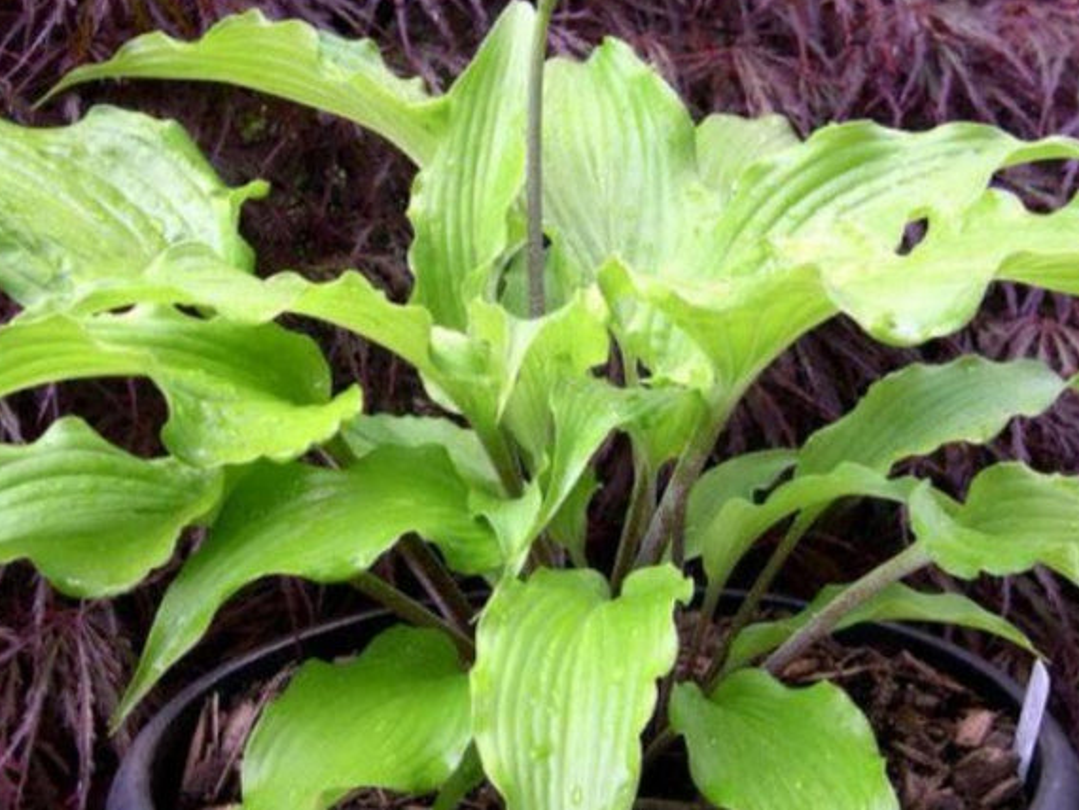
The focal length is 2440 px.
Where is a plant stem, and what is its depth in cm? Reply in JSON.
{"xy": [849, 604], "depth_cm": 101.4}
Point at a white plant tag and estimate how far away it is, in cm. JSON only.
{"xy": [1032, 718], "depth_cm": 104.2}
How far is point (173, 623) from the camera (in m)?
0.935
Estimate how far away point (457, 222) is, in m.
1.045
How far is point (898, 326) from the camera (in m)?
0.835
